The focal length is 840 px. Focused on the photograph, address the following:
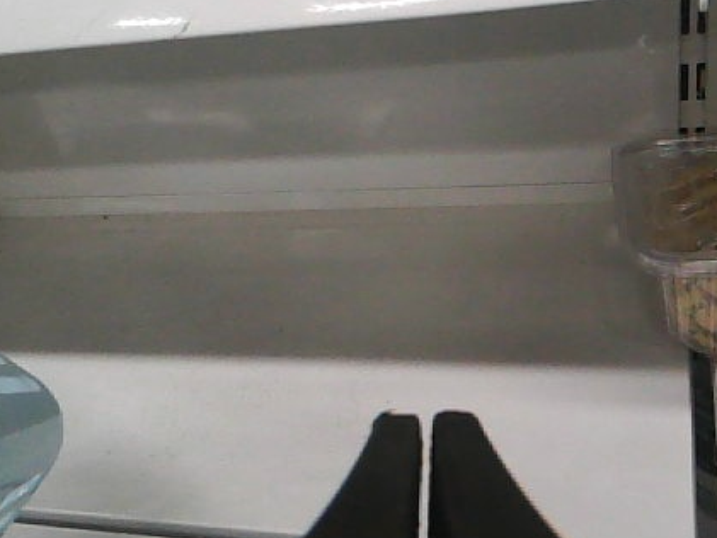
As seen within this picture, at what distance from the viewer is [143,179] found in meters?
0.793

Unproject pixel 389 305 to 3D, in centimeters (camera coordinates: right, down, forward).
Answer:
(2.2, 2.6, 60.0)

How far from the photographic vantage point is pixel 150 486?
49.9 cm

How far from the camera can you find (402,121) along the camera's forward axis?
0.667 meters

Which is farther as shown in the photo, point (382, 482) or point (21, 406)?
point (21, 406)

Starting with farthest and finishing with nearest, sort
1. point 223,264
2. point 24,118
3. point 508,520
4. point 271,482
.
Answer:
1. point 24,118
2. point 223,264
3. point 271,482
4. point 508,520

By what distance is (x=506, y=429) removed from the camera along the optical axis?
46.8cm

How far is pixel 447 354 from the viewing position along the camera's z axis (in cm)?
53.7

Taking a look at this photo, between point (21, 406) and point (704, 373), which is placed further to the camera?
point (704, 373)

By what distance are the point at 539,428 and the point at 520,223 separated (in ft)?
0.746

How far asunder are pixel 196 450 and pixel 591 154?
1.169 ft

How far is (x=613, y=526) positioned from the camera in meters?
0.399

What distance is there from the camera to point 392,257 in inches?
25.74

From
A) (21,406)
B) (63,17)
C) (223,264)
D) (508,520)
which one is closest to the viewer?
(508,520)

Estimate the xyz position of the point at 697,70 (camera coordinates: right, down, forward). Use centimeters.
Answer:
(23.6, -13.9, 57.2)

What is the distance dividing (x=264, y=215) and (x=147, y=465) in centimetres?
29.9

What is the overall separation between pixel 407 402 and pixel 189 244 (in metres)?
0.314

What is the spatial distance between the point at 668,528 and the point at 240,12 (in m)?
0.301

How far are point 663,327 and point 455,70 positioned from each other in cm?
24.8

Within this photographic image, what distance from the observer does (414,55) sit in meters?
0.632

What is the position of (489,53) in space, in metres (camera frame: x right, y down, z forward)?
(0.097, -0.159, 0.612)

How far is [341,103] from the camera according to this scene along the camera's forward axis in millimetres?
676
